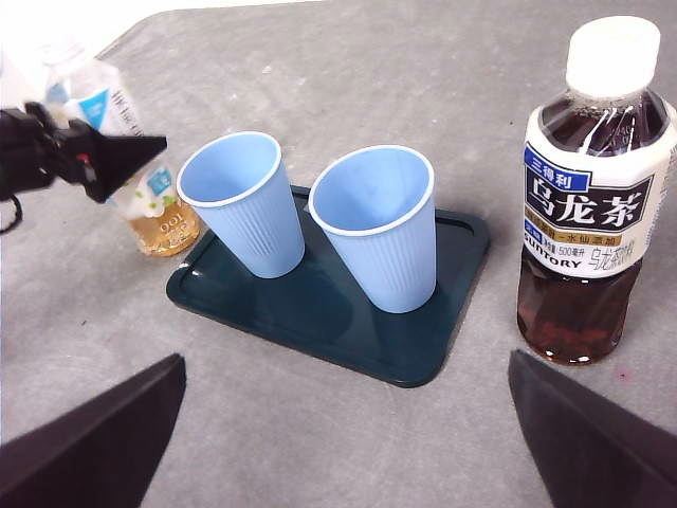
| viewer distance to the tray seen at x=349, y=339 | 14.1 in |
| measured depth of the cups seen at x=238, y=202 | 13.3 in |
| the bottle seen at x=160, y=222 distance to camera | 17.5 in |
| depth to the point at x=461, y=454 | 11.5 in |
| the point at x=554, y=196 observed depth | 8.1 in |
